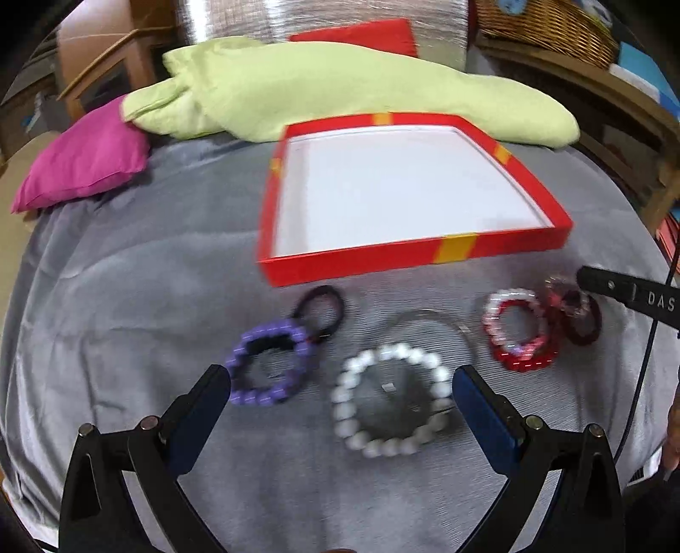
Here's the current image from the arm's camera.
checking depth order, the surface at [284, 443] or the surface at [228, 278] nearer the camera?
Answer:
surface at [284, 443]
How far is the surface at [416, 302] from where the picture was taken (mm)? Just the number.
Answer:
166
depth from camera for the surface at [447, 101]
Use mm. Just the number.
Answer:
296
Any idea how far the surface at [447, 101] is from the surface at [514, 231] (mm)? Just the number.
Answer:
288
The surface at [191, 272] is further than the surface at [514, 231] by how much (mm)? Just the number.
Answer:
51
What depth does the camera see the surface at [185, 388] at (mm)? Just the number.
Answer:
144
